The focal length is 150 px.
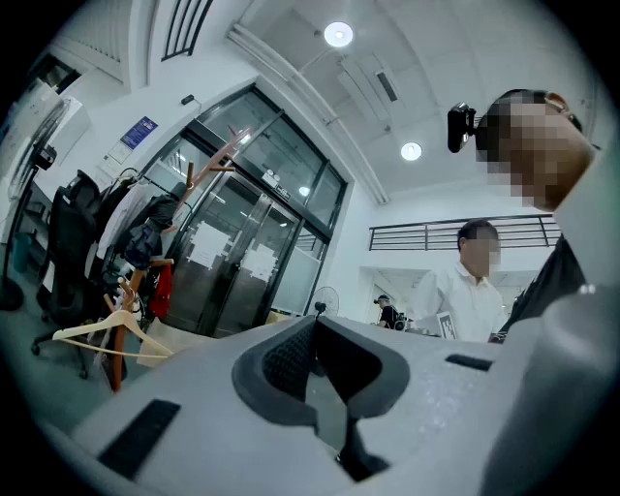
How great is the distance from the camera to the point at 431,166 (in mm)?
2982

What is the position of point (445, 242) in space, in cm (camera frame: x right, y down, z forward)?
(305.0, -9.2, 264.8)

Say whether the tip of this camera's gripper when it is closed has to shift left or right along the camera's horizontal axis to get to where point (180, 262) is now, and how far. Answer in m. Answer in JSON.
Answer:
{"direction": "left", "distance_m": 1.653}

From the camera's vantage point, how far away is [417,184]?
12.022ft

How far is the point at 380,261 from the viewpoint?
11.645ft

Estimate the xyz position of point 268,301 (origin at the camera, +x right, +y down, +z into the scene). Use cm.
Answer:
(-69.1, 90.0, 224.9)

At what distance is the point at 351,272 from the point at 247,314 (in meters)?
2.493

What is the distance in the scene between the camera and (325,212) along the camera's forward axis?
11.281 feet

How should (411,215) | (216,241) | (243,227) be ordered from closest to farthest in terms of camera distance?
(216,241) → (243,227) → (411,215)

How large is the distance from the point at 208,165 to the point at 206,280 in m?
1.803

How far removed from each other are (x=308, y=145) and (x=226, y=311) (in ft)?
12.210

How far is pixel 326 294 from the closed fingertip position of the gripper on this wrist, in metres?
2.598

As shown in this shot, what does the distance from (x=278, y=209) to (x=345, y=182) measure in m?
2.419

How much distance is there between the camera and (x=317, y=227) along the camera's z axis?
3.011 meters

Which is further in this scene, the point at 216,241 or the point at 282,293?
the point at 282,293

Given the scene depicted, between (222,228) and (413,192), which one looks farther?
(413,192)

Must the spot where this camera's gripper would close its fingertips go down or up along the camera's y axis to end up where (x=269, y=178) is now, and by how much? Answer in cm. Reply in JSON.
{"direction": "up", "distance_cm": 117.4}

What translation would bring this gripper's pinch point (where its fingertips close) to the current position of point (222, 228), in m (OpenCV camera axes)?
(-1.252, -0.314, 1.746)

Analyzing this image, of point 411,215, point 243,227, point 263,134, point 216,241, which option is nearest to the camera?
point 216,241

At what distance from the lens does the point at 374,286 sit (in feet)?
14.882

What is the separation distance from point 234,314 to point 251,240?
1.148 m

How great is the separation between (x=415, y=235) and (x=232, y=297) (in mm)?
4104

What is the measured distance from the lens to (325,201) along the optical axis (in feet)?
11.381

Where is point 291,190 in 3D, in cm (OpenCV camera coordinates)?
(-39.4, -110.5, 273.9)

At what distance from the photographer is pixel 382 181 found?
415.9 centimetres

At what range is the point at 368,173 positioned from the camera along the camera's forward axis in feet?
11.742
